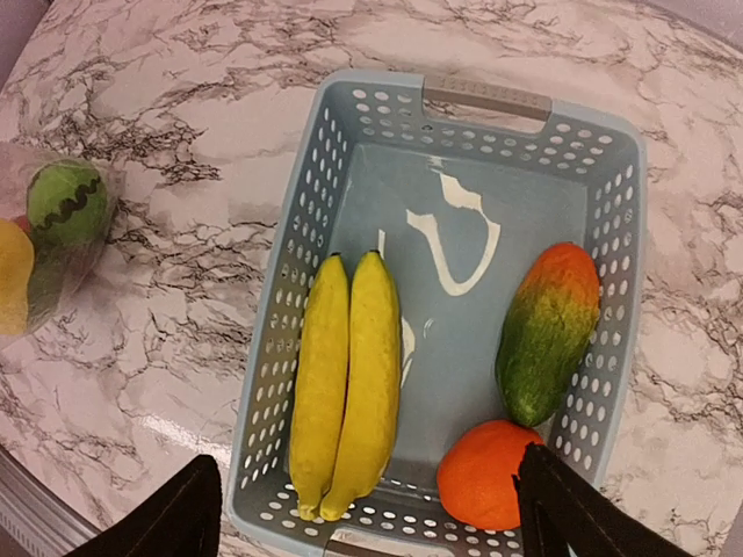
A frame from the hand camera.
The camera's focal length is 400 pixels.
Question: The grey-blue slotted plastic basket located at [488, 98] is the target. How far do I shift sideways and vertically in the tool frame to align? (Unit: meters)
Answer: 0.075 to the right, 0.088 up

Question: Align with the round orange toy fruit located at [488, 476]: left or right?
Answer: right

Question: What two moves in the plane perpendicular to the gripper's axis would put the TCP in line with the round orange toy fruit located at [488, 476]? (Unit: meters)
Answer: 0.071 to the right, 0.102 down

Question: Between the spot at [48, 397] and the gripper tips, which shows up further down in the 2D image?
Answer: the gripper tips

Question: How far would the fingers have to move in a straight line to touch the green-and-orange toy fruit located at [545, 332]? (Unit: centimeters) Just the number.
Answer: 16.5

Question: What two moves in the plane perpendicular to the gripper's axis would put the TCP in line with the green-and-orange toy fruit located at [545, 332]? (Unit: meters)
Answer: 0.108 to the right, 0.038 down

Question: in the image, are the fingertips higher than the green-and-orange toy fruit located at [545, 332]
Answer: no

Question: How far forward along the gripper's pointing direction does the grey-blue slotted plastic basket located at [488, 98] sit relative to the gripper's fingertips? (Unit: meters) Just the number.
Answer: 0.178

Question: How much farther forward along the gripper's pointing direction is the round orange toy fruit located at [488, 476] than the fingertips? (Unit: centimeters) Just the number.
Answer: 6.8

